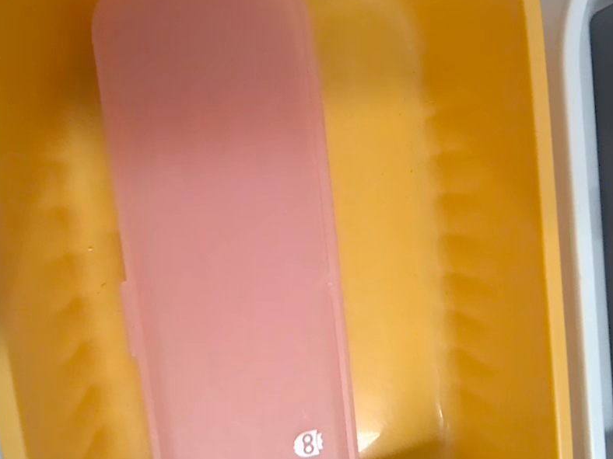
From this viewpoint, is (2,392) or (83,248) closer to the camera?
(2,392)

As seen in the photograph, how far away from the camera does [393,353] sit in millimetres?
221

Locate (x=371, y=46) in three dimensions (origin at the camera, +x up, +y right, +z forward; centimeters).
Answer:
(6.7, 2.6, 20.4)

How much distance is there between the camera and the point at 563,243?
164 mm

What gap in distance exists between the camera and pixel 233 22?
0.577ft

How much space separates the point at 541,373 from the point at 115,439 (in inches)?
5.98

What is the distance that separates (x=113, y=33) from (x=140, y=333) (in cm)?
9.3

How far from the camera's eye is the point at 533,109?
0.155 metres

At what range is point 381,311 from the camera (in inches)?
8.58

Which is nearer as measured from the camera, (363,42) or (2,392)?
(2,392)

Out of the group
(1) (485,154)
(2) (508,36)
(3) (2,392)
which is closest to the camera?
(3) (2,392)

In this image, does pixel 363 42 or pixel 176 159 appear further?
pixel 363 42

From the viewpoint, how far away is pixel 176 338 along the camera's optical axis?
0.597 ft

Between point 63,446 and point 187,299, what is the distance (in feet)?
0.178

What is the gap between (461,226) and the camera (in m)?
0.202

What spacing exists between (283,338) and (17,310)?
0.278ft

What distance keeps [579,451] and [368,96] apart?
0.458 ft

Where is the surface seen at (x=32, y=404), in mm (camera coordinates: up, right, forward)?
(-44, -74, 146)

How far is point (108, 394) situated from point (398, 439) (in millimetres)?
119

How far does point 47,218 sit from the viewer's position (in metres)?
0.168

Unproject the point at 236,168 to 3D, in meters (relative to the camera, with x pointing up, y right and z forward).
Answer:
(0.020, -0.024, 0.181)

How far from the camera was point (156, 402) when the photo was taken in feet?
0.601

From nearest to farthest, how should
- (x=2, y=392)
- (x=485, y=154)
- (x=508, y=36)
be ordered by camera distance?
(x=2, y=392) → (x=508, y=36) → (x=485, y=154)
